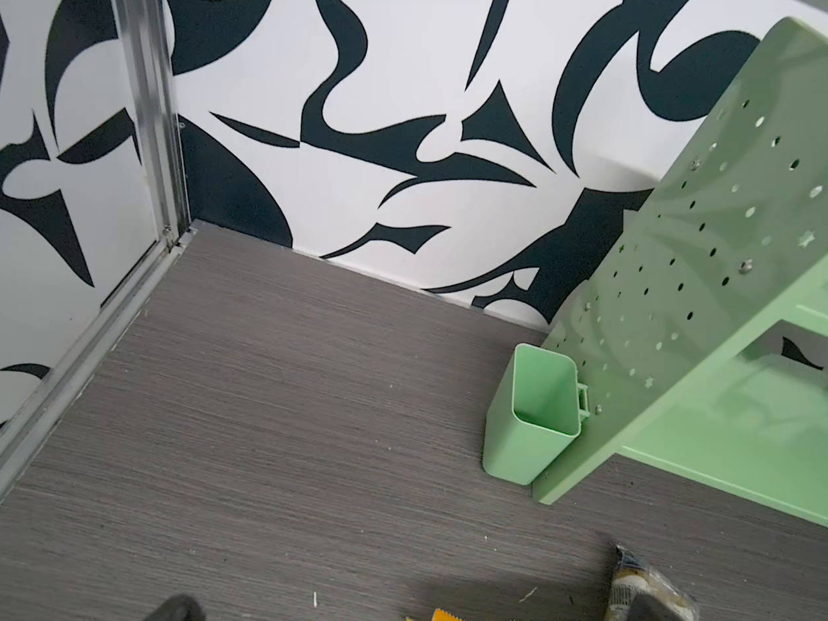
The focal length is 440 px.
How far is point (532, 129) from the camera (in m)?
0.479
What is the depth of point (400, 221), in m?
0.569
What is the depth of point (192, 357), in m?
0.447
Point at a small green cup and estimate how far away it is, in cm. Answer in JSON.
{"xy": [532, 439], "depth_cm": 38.3}
